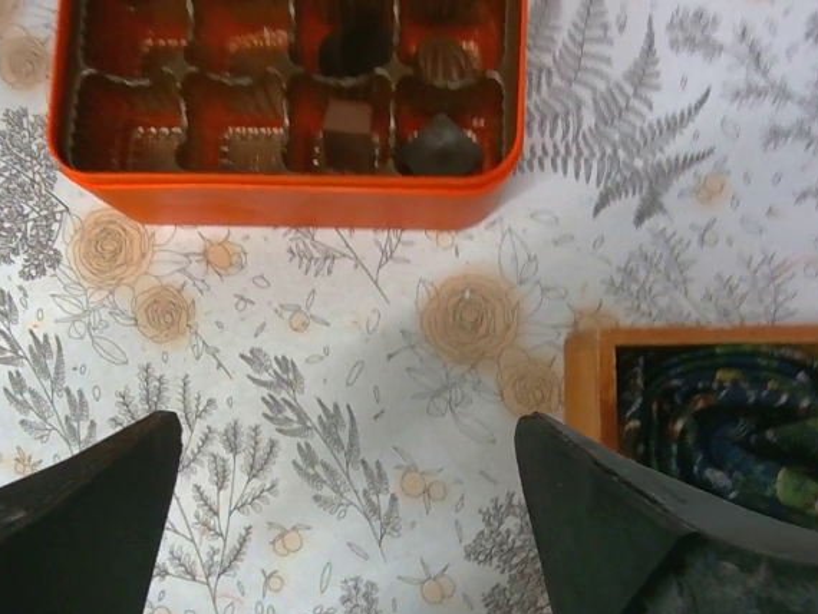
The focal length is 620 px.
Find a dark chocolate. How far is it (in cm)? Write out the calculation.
Pixel: (350, 157)
Edge pixels: (323, 136), (372, 136)
Size in the image = 372 - 323 = 49 px
Physical size ≈ 2.1 cm
Distance from the camera = focal length * physical size / size in the image = 620 * 2.1 / 49 = 26.6 cm
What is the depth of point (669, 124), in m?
0.281
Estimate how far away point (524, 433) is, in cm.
14.5
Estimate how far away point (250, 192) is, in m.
0.243
